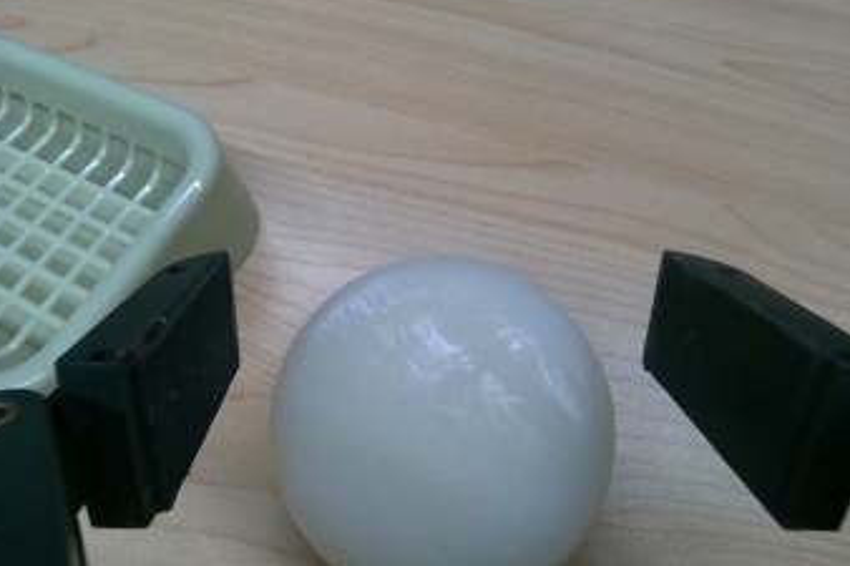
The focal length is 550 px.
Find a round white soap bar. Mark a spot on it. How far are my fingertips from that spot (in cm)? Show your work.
Where the fingertips would meet: pixel (439, 305), depth ≈ 11.2 cm
Round white soap bar: pixel (443, 423), depth ≈ 9.4 cm
Forward = object depth − fingertip depth = 9.4 − 11.2 = -1.8 cm
Right of the fingertips ≈ -0.1 cm
Down from the fingertips ≈ 1.9 cm
Total distance = √(forward² + right² + down²) = √((-1.8)² + (-0.1)² + 1.9²) = 2.6 cm
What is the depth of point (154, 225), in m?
0.123
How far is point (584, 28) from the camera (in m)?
0.199
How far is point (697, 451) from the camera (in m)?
0.129
